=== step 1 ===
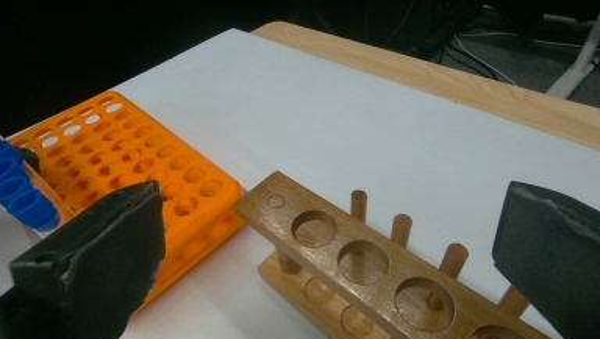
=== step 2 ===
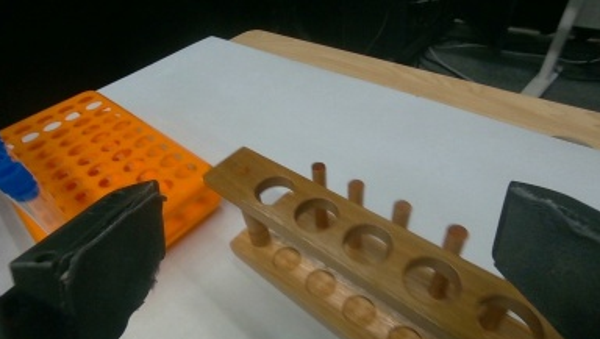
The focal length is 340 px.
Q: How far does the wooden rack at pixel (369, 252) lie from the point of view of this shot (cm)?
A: Around 15.9 cm
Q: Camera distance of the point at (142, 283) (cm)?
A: Around 7.4 cm
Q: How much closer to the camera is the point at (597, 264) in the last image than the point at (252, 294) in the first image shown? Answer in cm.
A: 17.7 cm
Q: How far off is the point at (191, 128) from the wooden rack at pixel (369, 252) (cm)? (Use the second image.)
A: Around 30.1 cm
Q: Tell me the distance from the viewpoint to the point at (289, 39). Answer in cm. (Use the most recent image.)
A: Around 61.2 cm
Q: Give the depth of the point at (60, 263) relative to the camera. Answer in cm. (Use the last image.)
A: Around 5.3 cm
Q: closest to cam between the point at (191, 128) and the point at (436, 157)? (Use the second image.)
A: The point at (436, 157)
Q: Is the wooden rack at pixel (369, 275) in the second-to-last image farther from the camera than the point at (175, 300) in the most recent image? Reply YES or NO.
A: NO
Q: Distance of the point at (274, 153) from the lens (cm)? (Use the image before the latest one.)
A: Around 34.4 cm
